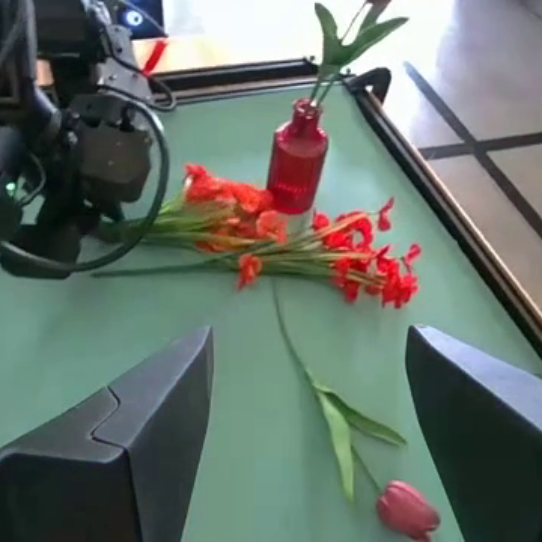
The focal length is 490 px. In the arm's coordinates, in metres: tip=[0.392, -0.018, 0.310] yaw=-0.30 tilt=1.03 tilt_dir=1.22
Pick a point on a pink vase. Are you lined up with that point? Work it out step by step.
Pink vase: at (300, 143)
Where the gripper would land, going straight down: below the image
Offset right in the image ≈ 0.034 m
Offset up in the image ≈ 0.363 m
Image right, in the arm's axes = (cos(yaw), sin(yaw)) = (cos(-0.30), sin(-0.30)) = (0.955, -0.296)
Image up, in the arm's axes = (-sin(yaw), cos(yaw)) = (0.296, 0.955)
Move = offset right * image right + offset up * image up = 0.034 * (0.955, -0.296) + 0.363 * (0.296, 0.955) = (0.140, 0.337) m
Goal = tip + move = (0.392, -0.018) + (0.140, 0.337) = (0.532, 0.319) m
Distance to move = sqrt(0.140^2 + 0.337^2) = 0.365 m
Lined up (within 0.02 m)? 0.365 >= 0.02, so no
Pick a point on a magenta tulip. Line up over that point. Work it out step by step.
Magenta tulip: at (407, 512)
Where the gripper would land, going straight down: below the image
Offset right in the image ≈ 0.117 m
Offset up in the image ≈ 0.032 m
Image right, in the arm's axes = (cos(yaw), sin(yaw)) = (cos(-0.30), sin(-0.30)) = (0.955, -0.296)
Image up, in the arm's axes = (-sin(yaw), cos(yaw)) = (0.296, 0.955)
Move = offset right * image right + offset up * image up = 0.117 * (0.955, -0.296) + 0.032 * (0.296, 0.955) = (0.121, -0.004) m
Goal = tip + move = (0.392, -0.018) + (0.121, -0.004) = (0.513, -0.022) m
Distance to move = sqrt(0.121^2 + (-0.004)^2) = 0.121 m
Lined up already (within 0.02 m)? 0.121 >= 0.02, so no
